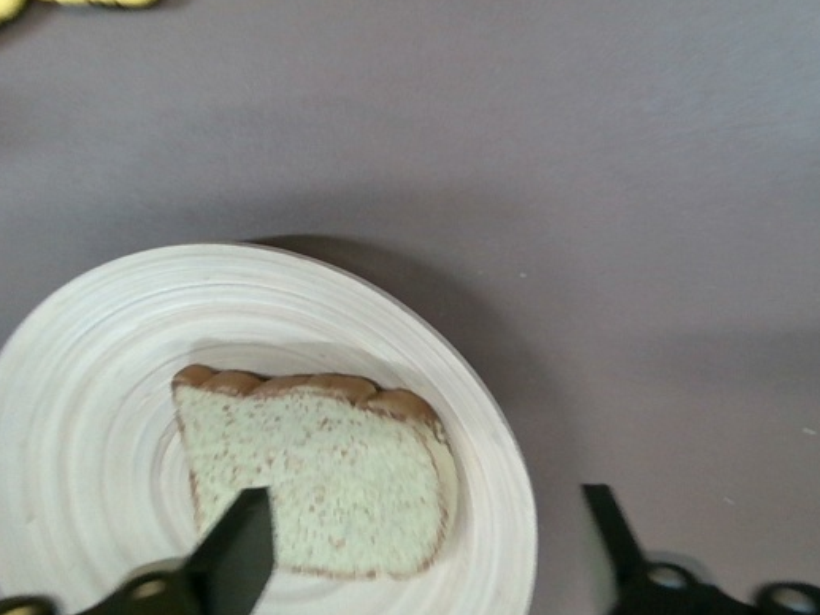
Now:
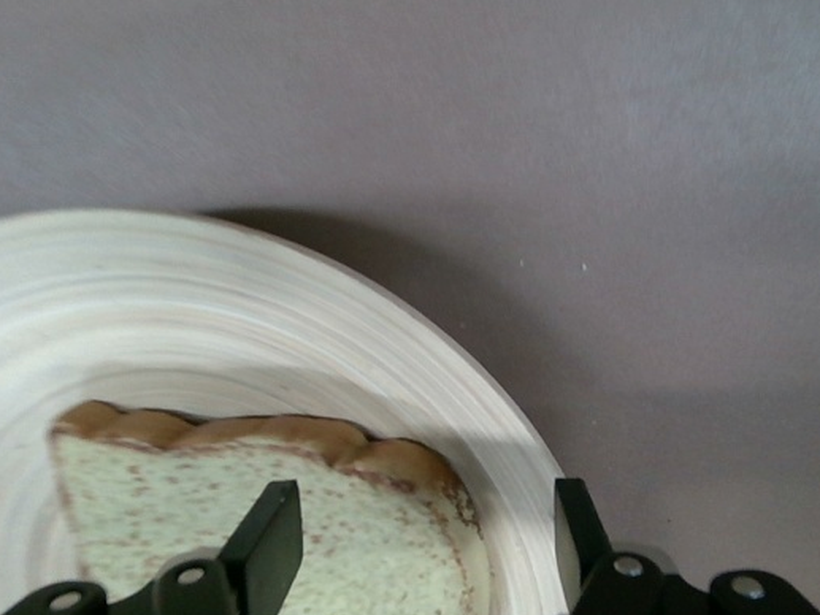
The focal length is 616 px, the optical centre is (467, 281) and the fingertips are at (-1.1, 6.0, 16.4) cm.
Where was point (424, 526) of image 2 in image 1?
[412, 442]
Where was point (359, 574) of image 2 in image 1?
[371, 475]
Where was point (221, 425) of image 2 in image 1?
[282, 380]
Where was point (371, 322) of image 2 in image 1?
[378, 314]
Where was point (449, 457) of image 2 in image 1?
[428, 399]
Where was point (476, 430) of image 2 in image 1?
[445, 382]
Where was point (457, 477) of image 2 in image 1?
[436, 414]
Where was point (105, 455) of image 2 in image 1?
[208, 399]
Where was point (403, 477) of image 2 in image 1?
[399, 411]
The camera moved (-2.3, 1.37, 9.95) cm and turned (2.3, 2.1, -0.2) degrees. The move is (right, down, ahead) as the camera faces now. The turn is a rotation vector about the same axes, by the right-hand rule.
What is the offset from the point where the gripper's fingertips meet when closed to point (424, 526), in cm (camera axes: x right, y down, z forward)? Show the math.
In image 1: (412, 442)
Lens distortion: small
Without the rotation = (412, 442) rotated by (-2.3, -2.1, 0.2) degrees = (388, 469)
Parallax in y = 469 − 526 = -57 px
Pixels from centre = 469 − 281 = 188 px
Depth = (focal length × move down − pixels from centre × move ahead) ÷ parallax = (616 × 1.37 − 188 × 9.95) ÷ (-57) = (843.92 − 1870.6) ÷ (-57) = -1026.68 ÷ (-57) = 18.0 cm
Right of the camera = (x − centre x) × depth ÷ focal length = (424 − 467) × 18.0 ÷ 616 = -1.3 cm
Down from the camera = (y − centre y) × depth ÷ focal length = (526 − 281) × 18.0 ÷ 616 = 7.2 cm
Offset = (right, down, depth) − fingertips = (-1.3, 7.2, 18.0) − (-1.1, 6.0, 16.4) = (-0.2, 1.2, 1.6) cm
Between the fingers? no
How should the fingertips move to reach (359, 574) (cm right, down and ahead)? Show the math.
In image 1: (371, 475)
Lens distortion: small
Without the rotation = (371, 475) rotated by (-2.3, -2.1, 0.2) degrees = (346, 504)
Parallax in y = 504 − 574 = -70 px
Pixels from centre = 504 − 281 = 223 px
Depth = (focal length × move down − pixels from centre × move ahead) ÷ parallax = (616 × 1.37 − 223 × 9.95) ÷ (-70) = (843.92 − 2218.85) ÷ (-70) = -1374.93 ÷ (-70) = 19.6 cm
Right of the camera = (x − centre x) × depth ÷ focal length = (359 − 467) × 19.6 ÷ 616 = -3.4 cm
Down from the camera = (y − centre y) × depth ÷ focal length = (574 − 281) × 19.6 ÷ 616 = 9.3 cm
Offset = (right, down, depth) − fingertips = (-3.4, 9.3, 19.6) − (-1.1, 6.0, 16.4) = (-2.3, 3.3, 3.2) cm
Between the fingers? no
